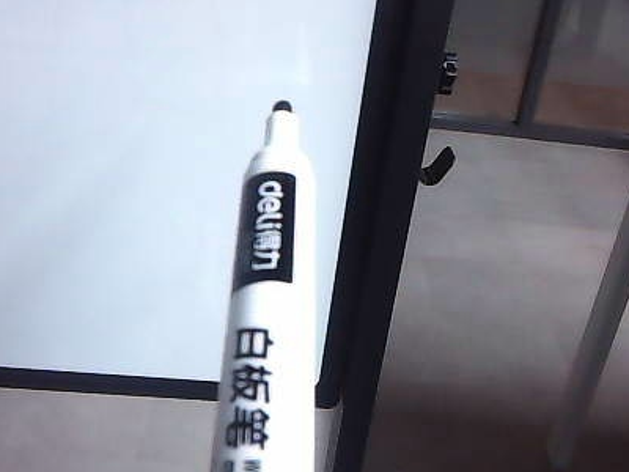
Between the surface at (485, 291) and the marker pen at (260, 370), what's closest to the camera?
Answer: The marker pen at (260, 370).
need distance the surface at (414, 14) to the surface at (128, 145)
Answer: Approximately 169 millimeters.
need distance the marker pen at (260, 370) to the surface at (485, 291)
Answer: Approximately 1991 millimeters.
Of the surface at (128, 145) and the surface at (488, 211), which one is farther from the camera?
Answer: The surface at (488, 211).
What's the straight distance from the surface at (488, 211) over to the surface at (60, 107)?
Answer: Approximately 2270 millimeters.
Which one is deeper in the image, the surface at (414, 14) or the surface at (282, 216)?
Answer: The surface at (414, 14).
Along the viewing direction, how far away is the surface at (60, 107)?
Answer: Approximately 390 millimeters.
